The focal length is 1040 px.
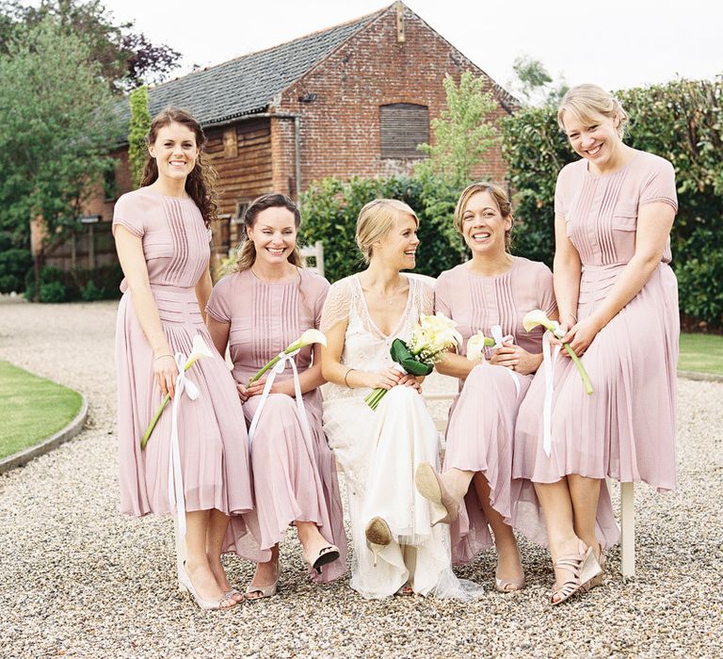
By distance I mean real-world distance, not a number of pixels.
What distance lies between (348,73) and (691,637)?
22407mm

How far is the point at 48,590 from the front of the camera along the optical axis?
4.42 meters

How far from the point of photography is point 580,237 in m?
4.38

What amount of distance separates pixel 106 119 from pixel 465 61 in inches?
431

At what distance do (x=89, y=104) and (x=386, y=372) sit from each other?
1081 inches

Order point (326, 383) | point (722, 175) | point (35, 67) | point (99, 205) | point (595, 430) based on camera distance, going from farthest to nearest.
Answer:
point (99, 205)
point (35, 67)
point (722, 175)
point (326, 383)
point (595, 430)

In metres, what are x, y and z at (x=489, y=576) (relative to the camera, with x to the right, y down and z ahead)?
(0.54, 1.04, 4.39)

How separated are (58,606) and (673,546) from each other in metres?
2.71

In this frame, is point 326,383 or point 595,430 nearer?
point 595,430

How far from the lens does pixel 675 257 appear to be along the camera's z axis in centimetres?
1531

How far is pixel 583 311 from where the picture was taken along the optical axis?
438 cm

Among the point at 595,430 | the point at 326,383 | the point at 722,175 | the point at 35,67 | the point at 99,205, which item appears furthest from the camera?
the point at 99,205

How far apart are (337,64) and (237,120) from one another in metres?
2.72

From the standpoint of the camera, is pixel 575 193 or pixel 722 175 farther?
pixel 722 175

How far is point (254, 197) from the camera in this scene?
80.5 feet

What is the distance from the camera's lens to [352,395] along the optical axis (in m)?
4.59

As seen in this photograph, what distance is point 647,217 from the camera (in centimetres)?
421

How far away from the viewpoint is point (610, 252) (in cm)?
432

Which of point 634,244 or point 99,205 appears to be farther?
point 99,205

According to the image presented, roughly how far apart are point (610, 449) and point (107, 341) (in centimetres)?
1453

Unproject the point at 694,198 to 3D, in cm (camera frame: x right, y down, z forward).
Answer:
(466, -184, 1455)

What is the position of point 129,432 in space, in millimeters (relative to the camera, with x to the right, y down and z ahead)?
(-951, 422, 4254)

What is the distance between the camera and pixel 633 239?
4.29 metres
